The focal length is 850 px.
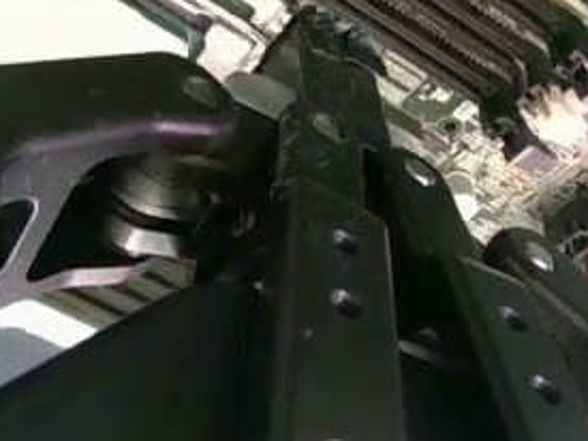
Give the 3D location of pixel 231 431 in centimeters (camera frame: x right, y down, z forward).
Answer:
(-0.5, 1.7, 7.3)

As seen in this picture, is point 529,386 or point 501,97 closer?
point 529,386

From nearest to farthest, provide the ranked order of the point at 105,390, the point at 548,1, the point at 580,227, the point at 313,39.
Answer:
the point at 105,390 → the point at 313,39 → the point at 548,1 → the point at 580,227

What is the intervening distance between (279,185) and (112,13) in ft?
0.28

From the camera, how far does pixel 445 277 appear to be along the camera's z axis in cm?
9.9

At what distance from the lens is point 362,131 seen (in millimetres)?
127

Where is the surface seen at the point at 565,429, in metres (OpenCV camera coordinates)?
(0.025, 0.019, 0.081)

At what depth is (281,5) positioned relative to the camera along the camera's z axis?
17.2 centimetres

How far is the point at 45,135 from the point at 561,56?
114mm

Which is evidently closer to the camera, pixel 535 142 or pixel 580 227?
pixel 535 142

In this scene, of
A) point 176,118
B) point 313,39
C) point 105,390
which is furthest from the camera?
point 313,39

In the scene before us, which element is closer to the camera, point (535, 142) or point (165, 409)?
point (165, 409)

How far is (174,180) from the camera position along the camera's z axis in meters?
0.11

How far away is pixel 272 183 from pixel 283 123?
0.01m

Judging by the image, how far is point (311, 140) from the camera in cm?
11.4

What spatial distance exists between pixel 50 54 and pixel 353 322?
12.0 cm

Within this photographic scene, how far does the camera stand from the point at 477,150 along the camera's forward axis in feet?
0.65

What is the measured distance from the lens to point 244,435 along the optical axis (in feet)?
0.23

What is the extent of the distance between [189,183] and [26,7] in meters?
0.08

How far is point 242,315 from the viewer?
8.5 centimetres

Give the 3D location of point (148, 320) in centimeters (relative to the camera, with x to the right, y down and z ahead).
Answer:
(-1.3, 0.9, 8.0)

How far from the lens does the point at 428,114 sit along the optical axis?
191 mm
